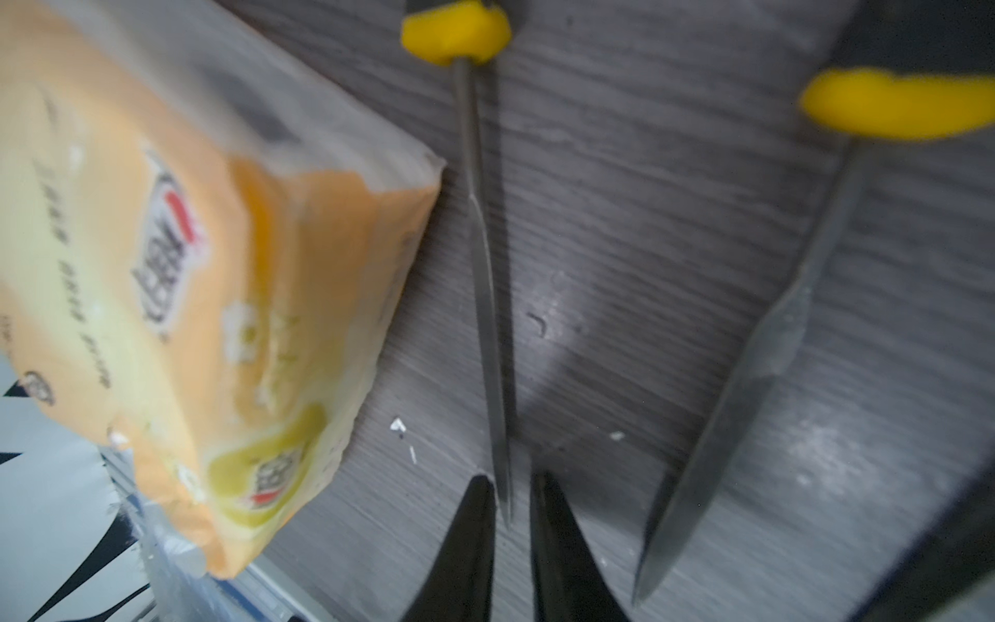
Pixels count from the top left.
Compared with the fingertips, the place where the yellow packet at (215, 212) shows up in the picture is higher.
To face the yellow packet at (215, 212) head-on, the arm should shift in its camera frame up.
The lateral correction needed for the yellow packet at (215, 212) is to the left.
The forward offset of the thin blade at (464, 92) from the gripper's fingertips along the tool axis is 7 millimetres.
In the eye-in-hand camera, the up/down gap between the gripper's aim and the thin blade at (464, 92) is 91 millimetres up.
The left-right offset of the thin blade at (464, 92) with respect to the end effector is 7 millimetres to the left.
